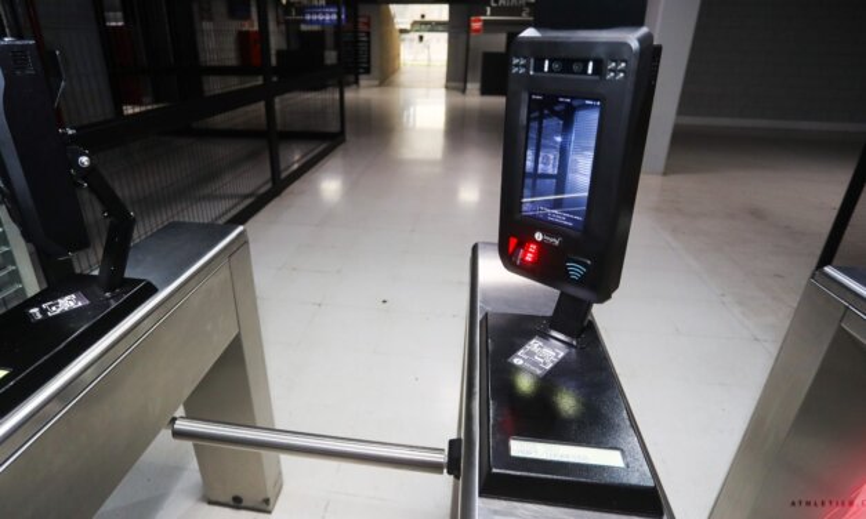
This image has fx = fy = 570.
Depth reading at the black plastic casing at (607, 158), in millimetres?
about 540 millimetres

Checking: how far is point (535, 442) from my camera right now, in millimetres?
about 526 millimetres

How far is point (518, 126) from me, looking through this camera, in millimetres?
about 581 millimetres

